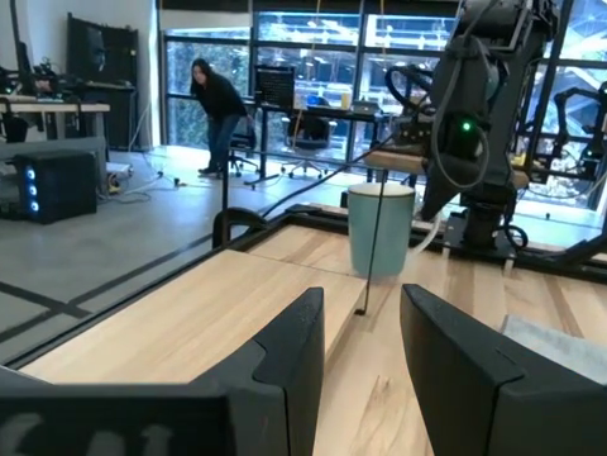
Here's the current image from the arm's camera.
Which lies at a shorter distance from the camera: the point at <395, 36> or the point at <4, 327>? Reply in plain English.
Going with the point at <4, 327>.

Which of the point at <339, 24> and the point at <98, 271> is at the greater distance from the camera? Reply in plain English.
It would be the point at <339, 24>.

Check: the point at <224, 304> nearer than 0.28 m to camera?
No.

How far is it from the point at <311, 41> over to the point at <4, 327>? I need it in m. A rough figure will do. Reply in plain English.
It's about 3.9 m.

